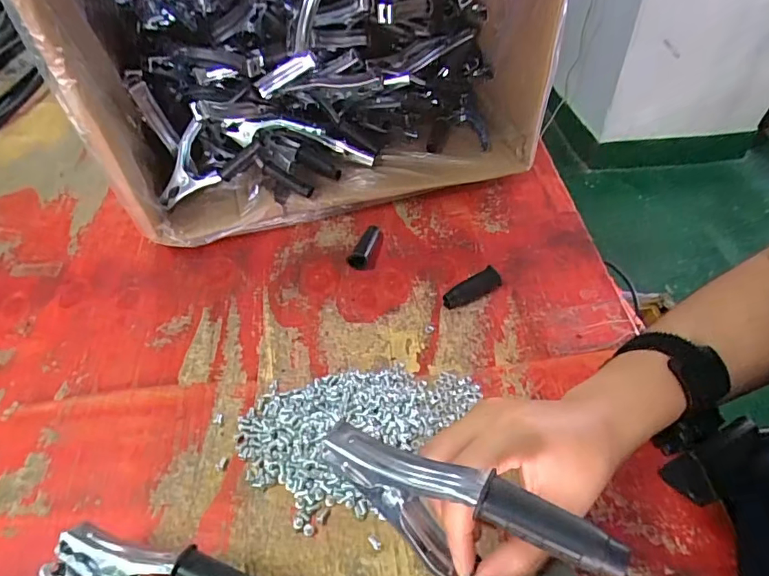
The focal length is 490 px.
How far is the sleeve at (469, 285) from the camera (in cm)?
50.7
